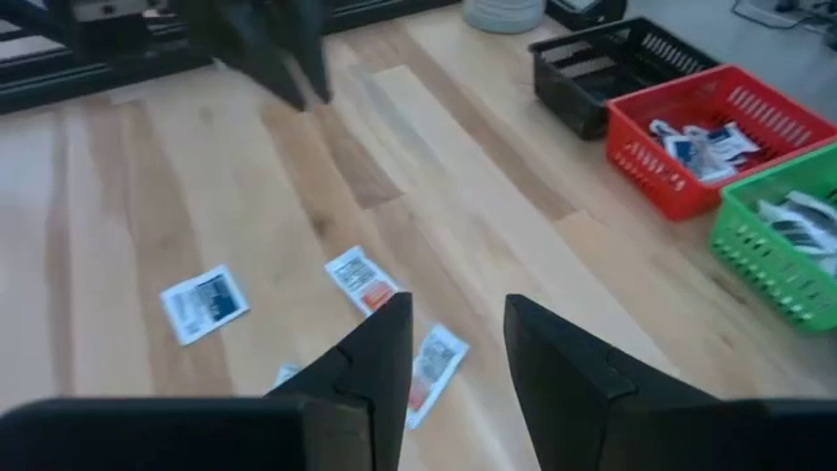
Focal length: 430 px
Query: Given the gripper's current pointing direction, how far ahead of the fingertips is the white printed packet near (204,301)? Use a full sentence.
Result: The gripper's remaining advance to be level with the white printed packet near (204,301) is 173 millimetres.
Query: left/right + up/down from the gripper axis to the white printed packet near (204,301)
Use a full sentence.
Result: The in-plane displacement from the gripper axis to the white printed packet near (204,301) amounts to 165 millimetres to the left and 95 millimetres down.
